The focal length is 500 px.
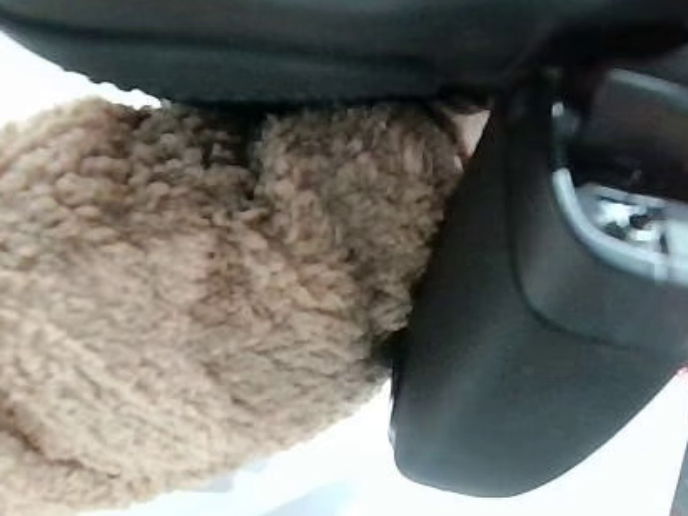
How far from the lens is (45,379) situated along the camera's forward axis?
0.068 m

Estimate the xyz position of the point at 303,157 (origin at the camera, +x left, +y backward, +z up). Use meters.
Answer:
(0.005, -0.064, 0.012)

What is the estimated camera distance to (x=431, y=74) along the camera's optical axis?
0.058 m

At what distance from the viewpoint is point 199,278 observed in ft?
0.214

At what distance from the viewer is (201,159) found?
65 millimetres

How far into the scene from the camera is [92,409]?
0.071 metres

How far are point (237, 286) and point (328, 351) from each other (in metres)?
0.015

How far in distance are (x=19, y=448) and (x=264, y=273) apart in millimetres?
45

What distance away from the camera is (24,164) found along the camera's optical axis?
6.3 cm

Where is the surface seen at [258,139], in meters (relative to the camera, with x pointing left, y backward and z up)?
(0.011, -0.065, 0.015)

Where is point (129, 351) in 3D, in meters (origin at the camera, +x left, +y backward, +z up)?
(0.028, -0.067, -0.012)

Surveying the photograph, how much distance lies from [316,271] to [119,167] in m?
0.028

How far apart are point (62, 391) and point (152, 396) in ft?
0.038

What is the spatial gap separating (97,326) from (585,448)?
66 mm

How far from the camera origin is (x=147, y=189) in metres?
0.064

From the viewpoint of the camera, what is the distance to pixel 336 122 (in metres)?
0.064

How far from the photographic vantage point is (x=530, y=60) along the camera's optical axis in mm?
56
